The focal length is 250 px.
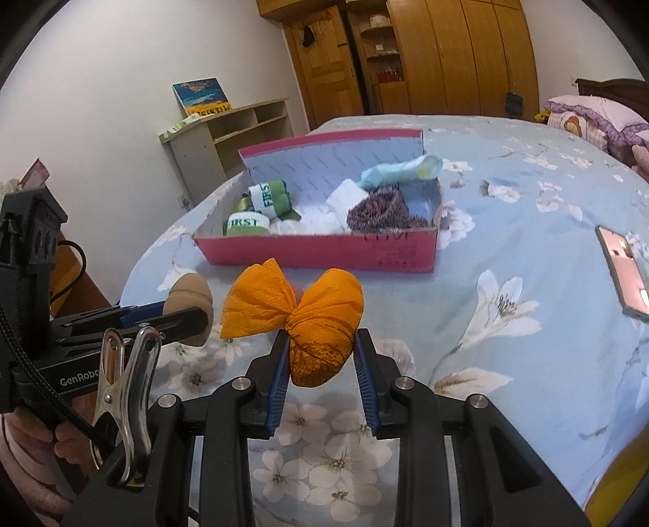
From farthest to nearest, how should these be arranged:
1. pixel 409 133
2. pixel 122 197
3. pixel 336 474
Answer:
pixel 122 197 → pixel 409 133 → pixel 336 474

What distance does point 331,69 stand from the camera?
2421 millimetres

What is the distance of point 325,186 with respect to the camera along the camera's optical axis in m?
0.369

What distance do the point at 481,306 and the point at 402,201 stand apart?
0.379 ft

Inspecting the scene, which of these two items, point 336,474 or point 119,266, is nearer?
point 336,474

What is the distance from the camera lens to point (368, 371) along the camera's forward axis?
8.7cm

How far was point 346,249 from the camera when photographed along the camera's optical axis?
0.223m

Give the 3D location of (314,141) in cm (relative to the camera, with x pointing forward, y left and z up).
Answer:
(31.2, 1.4, 18.2)

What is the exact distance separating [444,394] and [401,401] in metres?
0.092

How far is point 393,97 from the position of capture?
2299 millimetres

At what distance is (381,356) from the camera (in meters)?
0.097

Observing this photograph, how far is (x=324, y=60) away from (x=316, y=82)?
1.174 feet

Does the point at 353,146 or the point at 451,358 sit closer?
the point at 451,358

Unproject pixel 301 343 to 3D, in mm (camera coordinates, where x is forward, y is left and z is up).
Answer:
(108, 10, -31)

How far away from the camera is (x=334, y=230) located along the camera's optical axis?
29.0 centimetres

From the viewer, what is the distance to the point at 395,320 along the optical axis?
19.3 centimetres

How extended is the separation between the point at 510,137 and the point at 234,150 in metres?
1.926

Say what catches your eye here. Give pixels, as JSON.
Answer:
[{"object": "phone", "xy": [623, 269]}]
